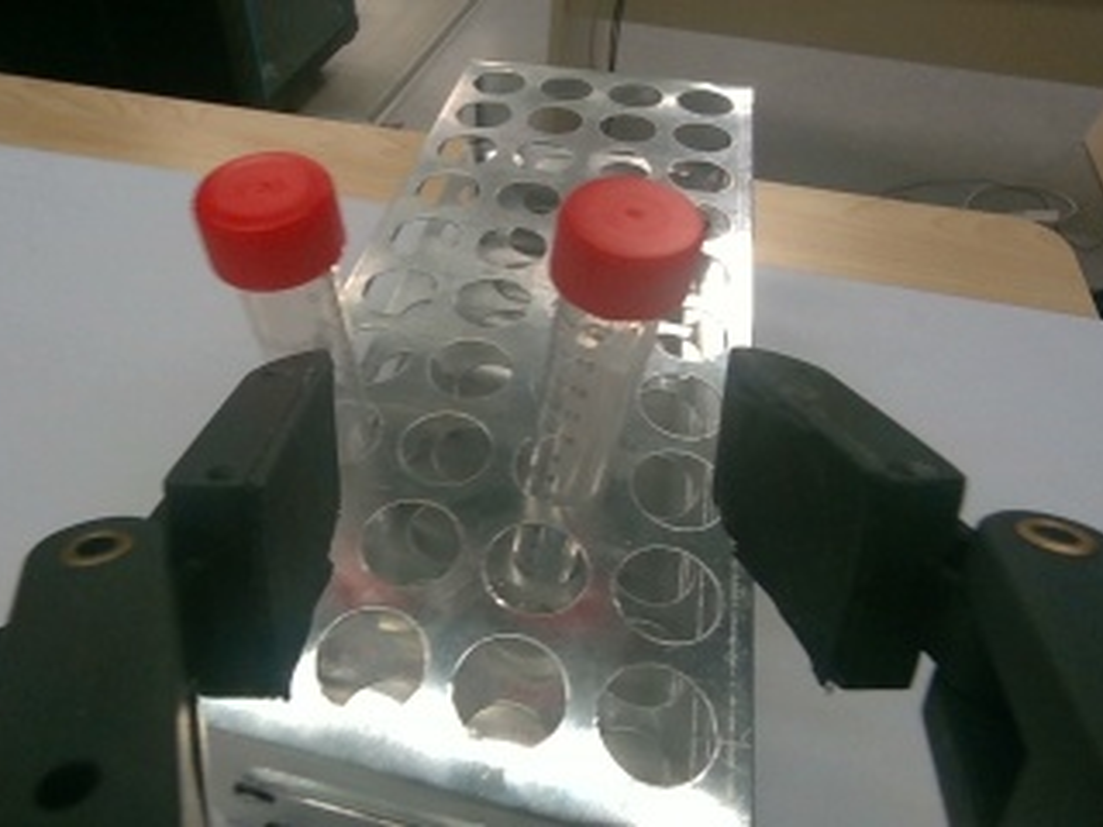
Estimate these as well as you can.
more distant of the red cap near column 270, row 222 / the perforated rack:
The perforated rack.
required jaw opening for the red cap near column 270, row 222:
1.9 cm.
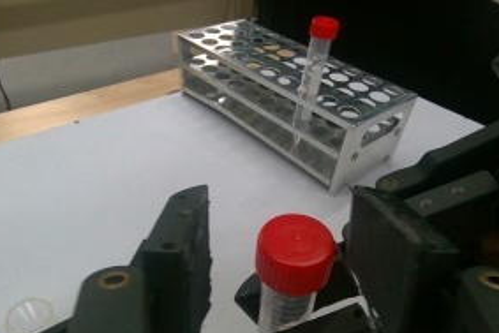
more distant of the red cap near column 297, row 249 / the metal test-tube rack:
The metal test-tube rack.
